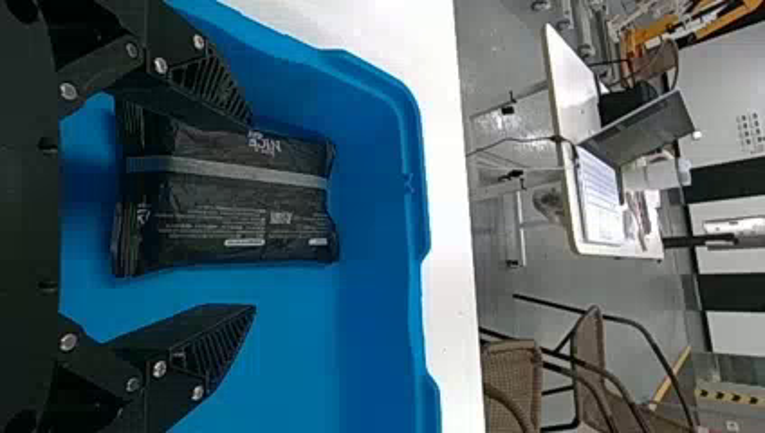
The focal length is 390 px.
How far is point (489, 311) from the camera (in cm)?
197.6
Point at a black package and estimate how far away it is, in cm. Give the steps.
Position in the image: (221, 202)
Edges: (121, 188), (325, 188)
Size in pixels = 325 − 121 = 204 px
Real size ≈ 11.5 cm
Depth = focal length × real size / size in pixels = 390 × 11.5 / 204 = 22.0 cm
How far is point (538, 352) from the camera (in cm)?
125.9
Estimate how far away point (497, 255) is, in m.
2.107
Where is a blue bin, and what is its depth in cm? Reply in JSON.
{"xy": [327, 374], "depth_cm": 28.1}
